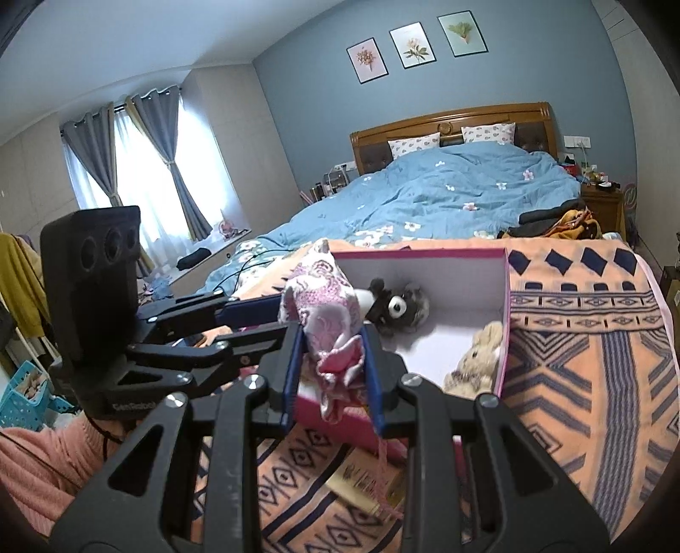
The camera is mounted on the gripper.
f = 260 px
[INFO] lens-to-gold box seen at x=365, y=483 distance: 0.18 metres
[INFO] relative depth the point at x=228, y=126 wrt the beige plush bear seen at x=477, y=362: 2.07 metres
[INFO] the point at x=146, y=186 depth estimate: 2.01 metres
